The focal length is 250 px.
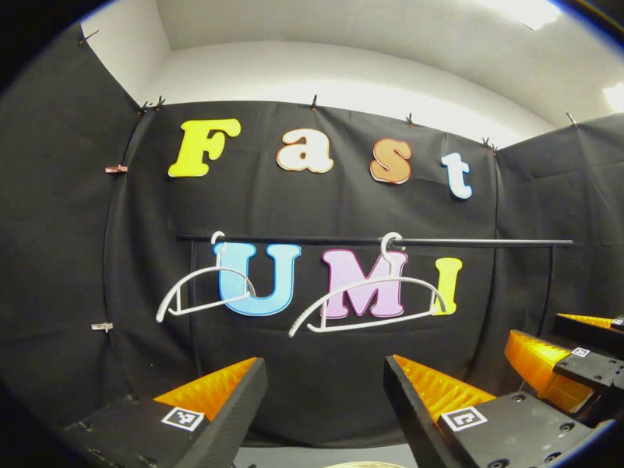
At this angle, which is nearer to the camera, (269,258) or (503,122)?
(269,258)

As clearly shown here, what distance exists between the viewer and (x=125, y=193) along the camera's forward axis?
83.9 cm

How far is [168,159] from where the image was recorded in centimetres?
89.5

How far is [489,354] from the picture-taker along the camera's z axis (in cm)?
89.1

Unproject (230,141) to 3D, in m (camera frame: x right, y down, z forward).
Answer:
(-0.351, -0.448, 0.954)

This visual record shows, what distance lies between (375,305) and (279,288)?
376 millimetres

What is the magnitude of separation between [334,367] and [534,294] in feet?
3.242

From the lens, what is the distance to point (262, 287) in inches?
34.70

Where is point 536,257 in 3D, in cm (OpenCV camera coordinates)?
(104.2, 11.3, 80.6)

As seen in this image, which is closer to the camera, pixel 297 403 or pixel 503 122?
pixel 297 403

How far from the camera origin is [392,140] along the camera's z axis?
1083 millimetres

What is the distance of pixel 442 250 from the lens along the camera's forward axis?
3.214 feet

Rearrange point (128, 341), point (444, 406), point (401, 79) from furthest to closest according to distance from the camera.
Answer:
point (401, 79)
point (128, 341)
point (444, 406)

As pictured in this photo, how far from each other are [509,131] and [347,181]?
204.0 centimetres

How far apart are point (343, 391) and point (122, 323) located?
98.6cm

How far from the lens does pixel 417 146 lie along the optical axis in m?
1.105

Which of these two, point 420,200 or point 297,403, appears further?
point 420,200

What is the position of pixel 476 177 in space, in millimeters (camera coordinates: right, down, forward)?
(906, -365, 1136)

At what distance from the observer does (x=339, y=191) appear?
100.7 cm

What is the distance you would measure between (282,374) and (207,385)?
0.903 metres

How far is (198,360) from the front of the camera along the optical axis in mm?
584

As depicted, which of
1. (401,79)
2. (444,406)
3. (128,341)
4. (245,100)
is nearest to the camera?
(444,406)

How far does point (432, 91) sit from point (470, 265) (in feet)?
5.308
